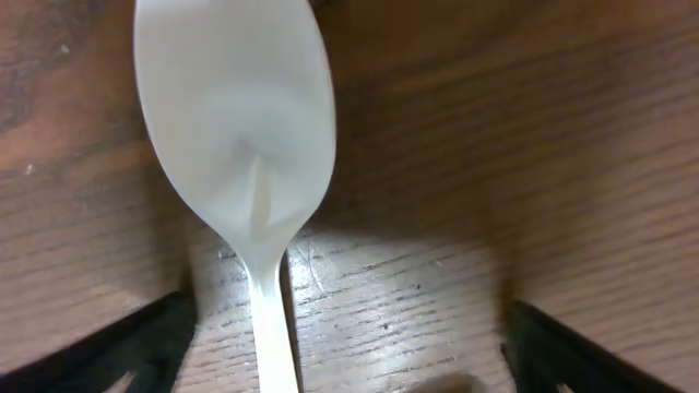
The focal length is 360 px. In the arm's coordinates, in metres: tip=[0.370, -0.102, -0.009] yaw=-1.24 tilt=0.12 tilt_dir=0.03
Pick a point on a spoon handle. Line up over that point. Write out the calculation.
Spoon handle: pixel (275, 367)
Going straight down, the gripper lands at: (345, 322)
Offset right in the image ≈ -0.019 m
Offset up in the image ≈ -0.015 m
Image right, in the arm's axes = (cos(yaw), sin(yaw)) = (cos(-1.24), sin(-1.24)) = (0.325, -0.946)
Image up, in the arm's axes = (-sin(yaw), cos(yaw)) = (0.946, 0.325)
Move = offset right × image right + offset up × image up = -0.019 × (0.325, -0.946) + (-0.015) × (0.946, 0.325) = (-0.020, 0.013) m
Target = tip + move = (0.370, -0.102) + (-0.020, 0.013) = (0.350, -0.089) m
Length of the move = √((-0.020)² + 0.013²) = 0.024 m
Lined up to begin with (within 0.02 m)? 0.024 ≥ 0.02, so no
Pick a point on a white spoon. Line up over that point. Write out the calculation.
White spoon: pixel (234, 72)
Going straight down, the gripper lands at: (345, 322)
Offset right in the image ≈ -0.021 m
Offset up in the image ≈ 0.064 m
Image right, in the arm's axes = (cos(yaw), sin(yaw)) = (cos(-1.24), sin(-1.24)) = (0.325, -0.946)
Image up, in the arm's axes = (-sin(yaw), cos(yaw)) = (0.946, 0.325)
Move = offset right × image right + offset up × image up = -0.021 × (0.325, -0.946) + 0.064 × (0.946, 0.325) = (0.054, 0.041) m
Target = tip + move = (0.370, -0.102) + (0.054, 0.041) = (0.424, -0.061) m
Length of the move = √(0.054² + 0.041²) = 0.068 m
Lined up to begin with (within 0.02 m)? 0.068 ≥ 0.02, so no
